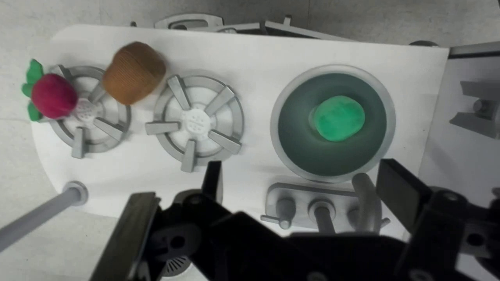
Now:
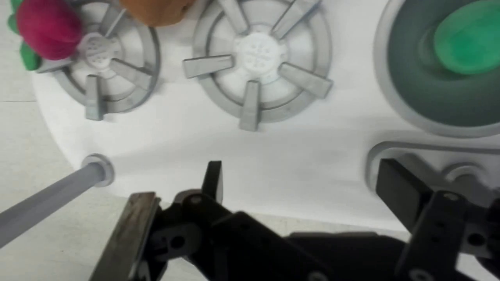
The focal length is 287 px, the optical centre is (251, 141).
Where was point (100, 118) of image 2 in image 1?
[82, 156]
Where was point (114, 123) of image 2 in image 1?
[92, 160]
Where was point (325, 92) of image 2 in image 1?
[237, 151]
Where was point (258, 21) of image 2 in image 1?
[197, 101]
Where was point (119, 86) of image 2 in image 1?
[99, 134]
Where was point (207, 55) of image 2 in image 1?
[163, 120]
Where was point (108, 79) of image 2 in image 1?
[91, 129]
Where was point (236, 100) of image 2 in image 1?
[181, 150]
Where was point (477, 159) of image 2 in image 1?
[330, 197]
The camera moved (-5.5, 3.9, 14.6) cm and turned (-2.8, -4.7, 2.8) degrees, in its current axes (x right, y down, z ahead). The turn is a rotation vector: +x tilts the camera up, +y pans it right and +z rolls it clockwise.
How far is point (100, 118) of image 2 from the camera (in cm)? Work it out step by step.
In image 1: (82, 156)
Lens distortion: small
Without the rotation = (82, 156) rotated by (2.8, 4.7, -2.8) degrees = (113, 149)
Parallax in y = 149 - 118 = 31 px
Pixels from centre = 149 - 141 = 8 px
Depth = (focal length × move down - pixels from centre × move ahead) / parallax = (287 × 3.9 - 8 × 14.6) / 31 = (1119.3 - 116.8) / 31 = 1002.5 / 31 = 32.3 cm
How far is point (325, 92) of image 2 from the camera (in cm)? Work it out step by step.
In image 1: (237, 151)
Lens distortion: small
Without the rotation = (237, 151) rotated by (2.8, 4.7, -2.8) degrees = (261, 137)
Parallax in x = 261 - 325 = -64 px
Pixels from centre = 261 - 251 = 10 px
Depth = (focal length × move right - pixels from centre × move ahead) / parallax = (287 × (-5.5) - 10 × 14.6) / (-64) = (-1578.5 - 146) / (-64) = -1724.5 / (-64) = 26.9 cm
